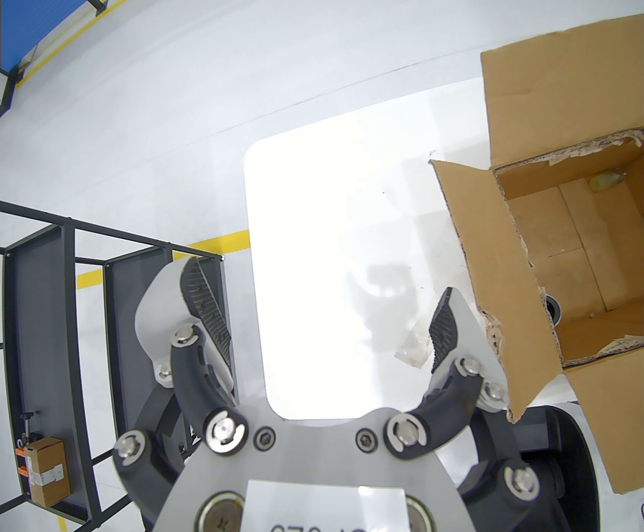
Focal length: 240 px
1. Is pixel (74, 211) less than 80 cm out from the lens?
Nope.
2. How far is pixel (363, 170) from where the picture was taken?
Approximately 47.3 cm.
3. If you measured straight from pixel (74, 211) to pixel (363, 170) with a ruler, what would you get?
Approximately 214.0 cm.
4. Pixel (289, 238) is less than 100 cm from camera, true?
Yep.
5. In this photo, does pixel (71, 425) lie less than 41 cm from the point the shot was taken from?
Nope.
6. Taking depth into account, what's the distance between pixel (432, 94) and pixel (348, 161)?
Approximately 20.5 cm.
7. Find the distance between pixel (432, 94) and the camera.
Approximately 45.1 cm.
